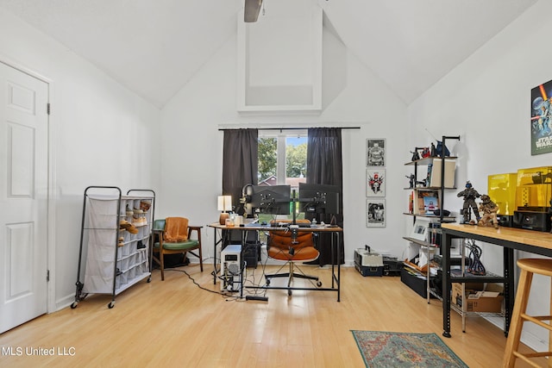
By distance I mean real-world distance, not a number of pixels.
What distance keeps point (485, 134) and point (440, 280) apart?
157 cm

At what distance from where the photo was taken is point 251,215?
3.51 m

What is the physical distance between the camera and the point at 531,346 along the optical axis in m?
2.11

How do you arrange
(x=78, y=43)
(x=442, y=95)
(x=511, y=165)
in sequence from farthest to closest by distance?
(x=442, y=95)
(x=78, y=43)
(x=511, y=165)

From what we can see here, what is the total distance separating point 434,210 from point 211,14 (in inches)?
158

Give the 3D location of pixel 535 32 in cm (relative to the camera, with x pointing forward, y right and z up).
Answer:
(215, 206, 121)

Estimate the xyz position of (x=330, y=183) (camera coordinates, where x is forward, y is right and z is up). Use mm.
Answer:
(4445, 900, 14)

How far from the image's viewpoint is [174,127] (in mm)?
4719

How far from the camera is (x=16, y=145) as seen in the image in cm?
236

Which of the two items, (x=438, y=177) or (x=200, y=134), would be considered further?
(x=200, y=134)

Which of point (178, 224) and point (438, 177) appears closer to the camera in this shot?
point (438, 177)

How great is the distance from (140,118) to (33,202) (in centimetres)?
202

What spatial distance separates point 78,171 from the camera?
2.98 metres

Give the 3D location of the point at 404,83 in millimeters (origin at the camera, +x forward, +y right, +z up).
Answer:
(4102, 1942, 1530)

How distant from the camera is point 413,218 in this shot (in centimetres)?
396

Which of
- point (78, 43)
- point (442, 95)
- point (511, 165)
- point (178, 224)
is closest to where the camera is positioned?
point (511, 165)

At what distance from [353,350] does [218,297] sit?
5.29ft

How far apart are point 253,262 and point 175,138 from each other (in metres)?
2.50

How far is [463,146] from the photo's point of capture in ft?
9.92

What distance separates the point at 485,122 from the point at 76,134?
4265 millimetres

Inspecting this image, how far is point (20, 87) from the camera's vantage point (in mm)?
2385

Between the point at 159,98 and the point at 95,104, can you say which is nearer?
the point at 95,104

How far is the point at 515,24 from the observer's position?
92.6 inches
